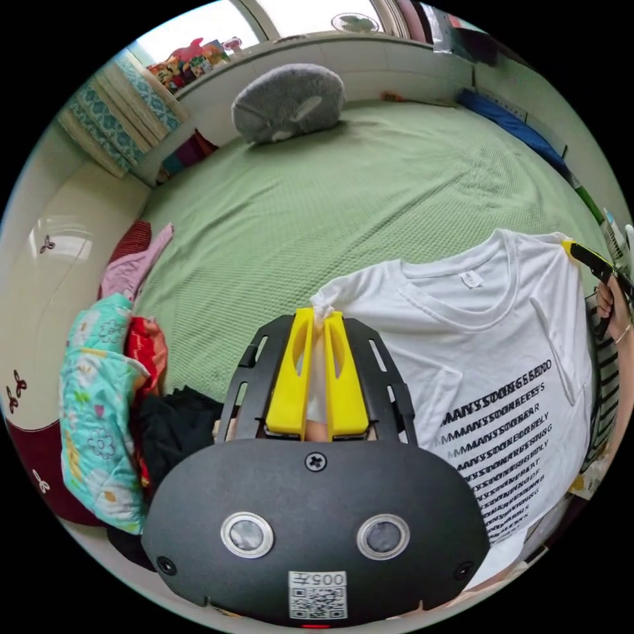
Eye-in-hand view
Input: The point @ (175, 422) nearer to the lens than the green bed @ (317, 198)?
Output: Yes
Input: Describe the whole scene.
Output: A wide fisheye view shows a bed with a green cover next to a window, with a grey fluffy cushion near the far side. A black gripper with yellow jaws is holding part of a white T-shirt with black lettering, and a second yellow-tipped tool is at the shirt's other side. Folded and loose fabrics in teal, red, pink and black lie on the left.
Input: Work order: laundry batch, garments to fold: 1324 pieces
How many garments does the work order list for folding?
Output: The work order lists 1324 pieces to fold.
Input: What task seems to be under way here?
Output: Handling a T-shirt, probably to fold it.
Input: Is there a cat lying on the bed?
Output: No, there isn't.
